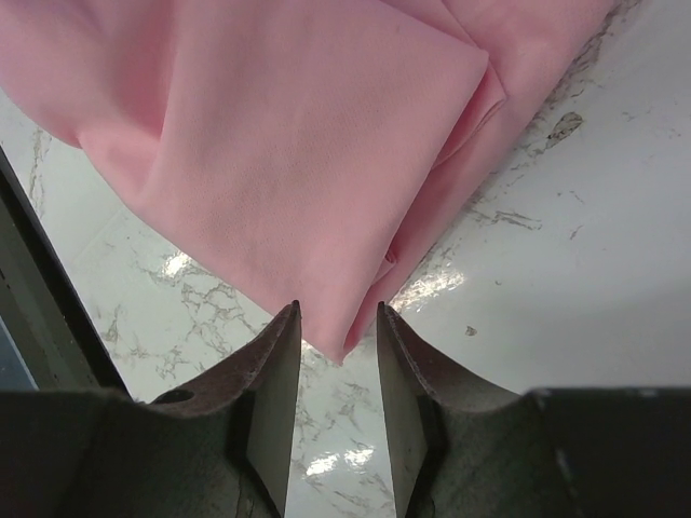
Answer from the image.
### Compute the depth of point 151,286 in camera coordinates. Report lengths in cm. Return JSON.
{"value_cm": 31.4}

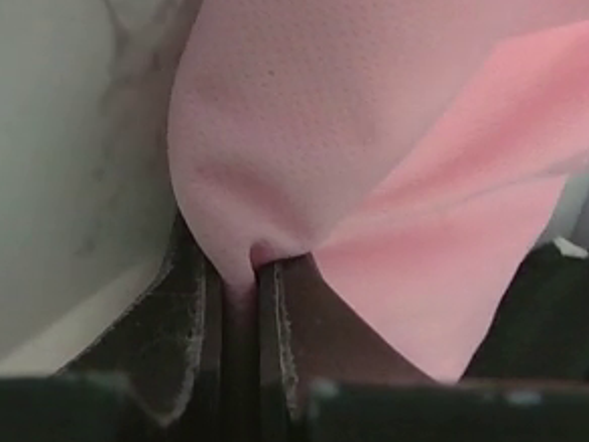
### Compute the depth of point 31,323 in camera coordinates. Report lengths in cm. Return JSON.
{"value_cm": 13.5}

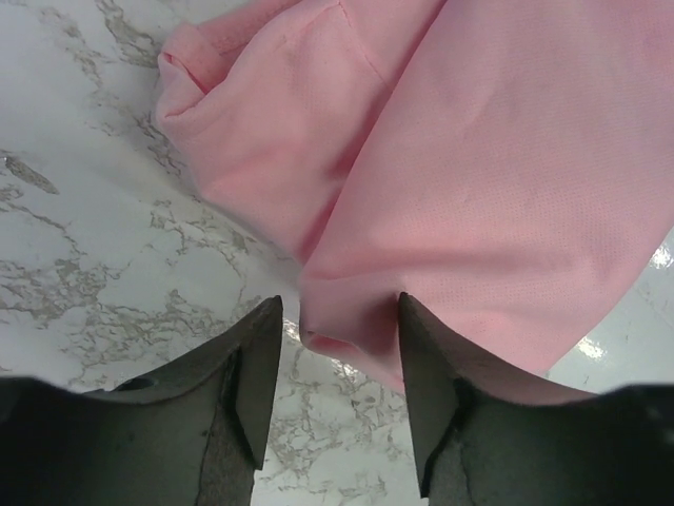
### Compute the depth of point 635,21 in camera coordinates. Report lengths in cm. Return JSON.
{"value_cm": 17.2}

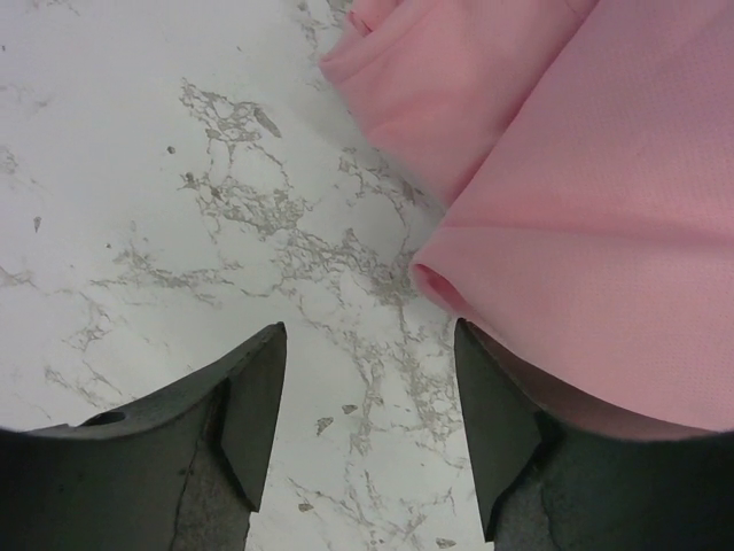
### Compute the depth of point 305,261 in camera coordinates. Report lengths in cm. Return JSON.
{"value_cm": 22.9}

